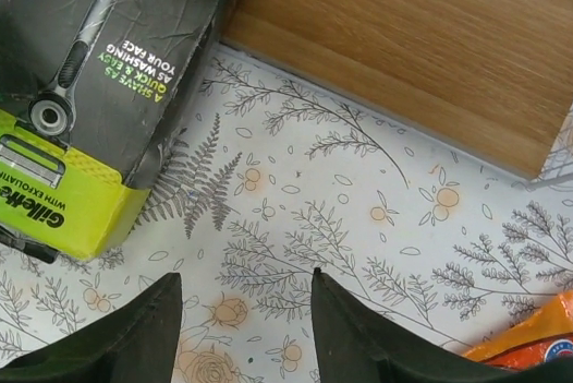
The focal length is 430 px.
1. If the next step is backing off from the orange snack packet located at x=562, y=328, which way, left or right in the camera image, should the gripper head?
left
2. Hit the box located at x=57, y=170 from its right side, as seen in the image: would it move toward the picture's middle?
no
